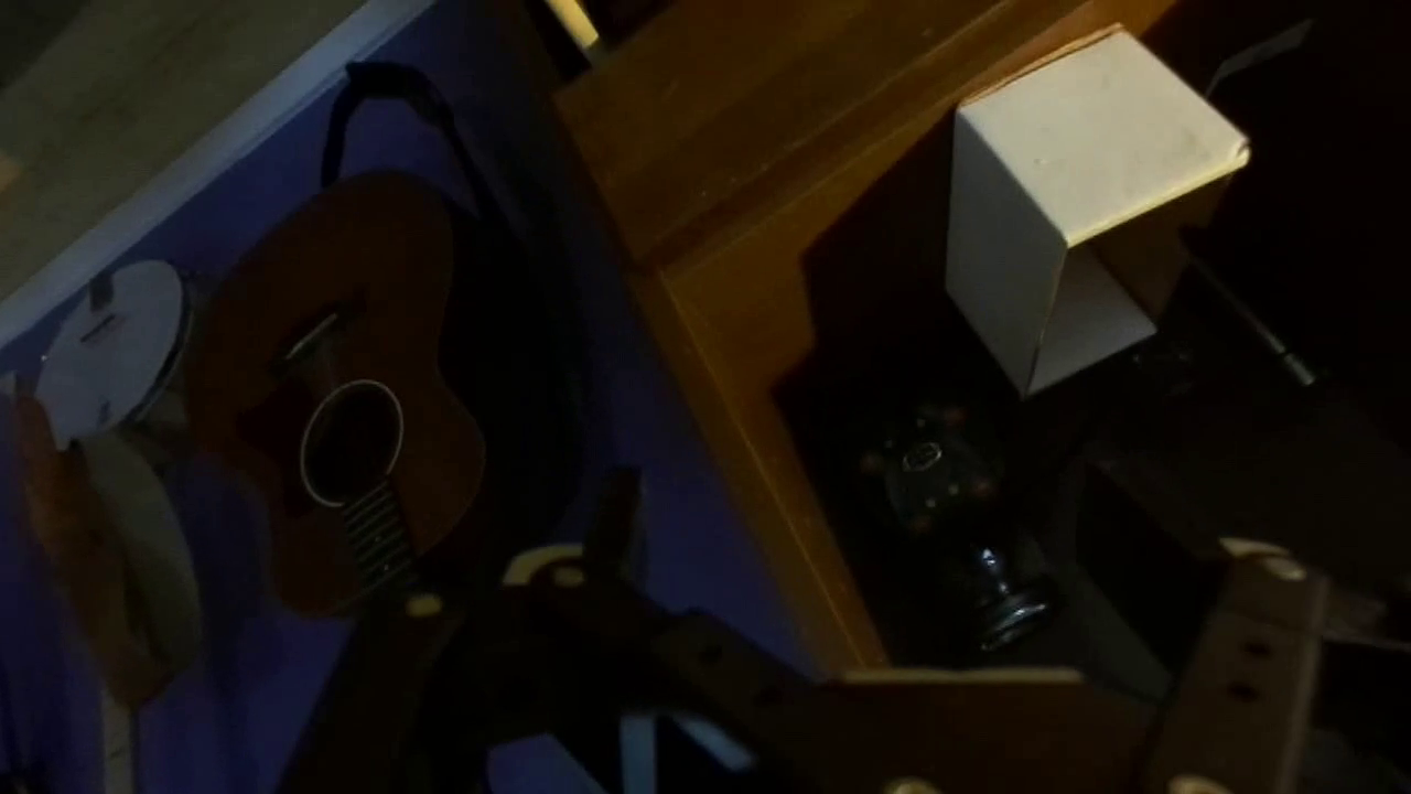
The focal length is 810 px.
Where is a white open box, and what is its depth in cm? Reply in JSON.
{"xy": [1097, 145], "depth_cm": 32.9}
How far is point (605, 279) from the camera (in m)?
0.906
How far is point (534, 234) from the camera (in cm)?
97.5
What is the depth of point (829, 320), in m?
0.457
